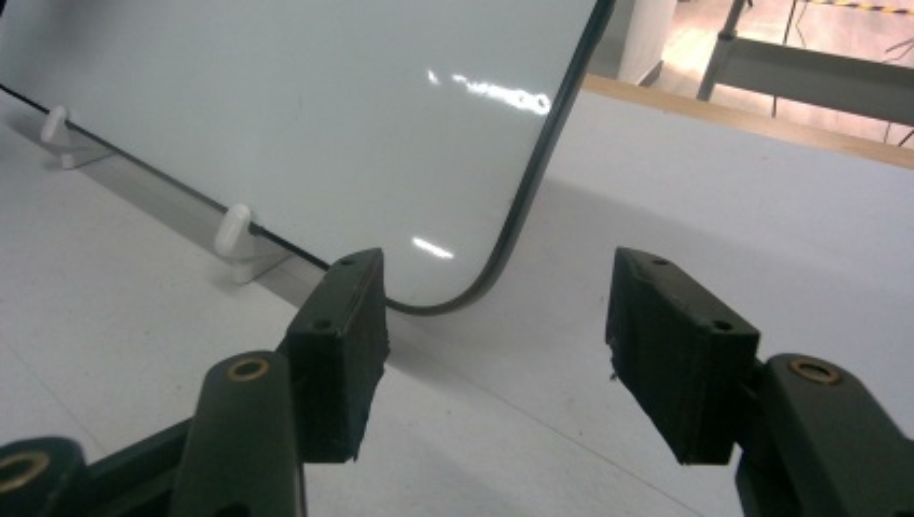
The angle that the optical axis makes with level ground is 42°.
